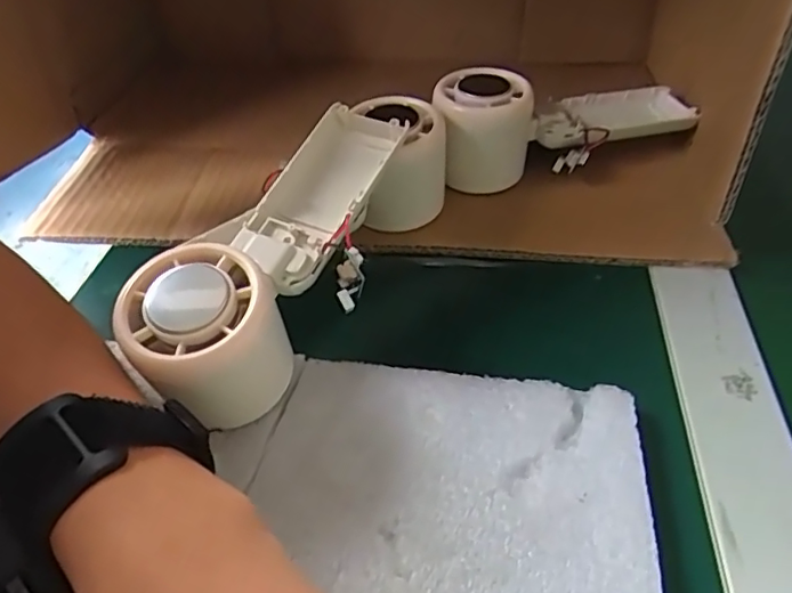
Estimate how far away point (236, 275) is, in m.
0.25
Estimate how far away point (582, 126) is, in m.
0.36
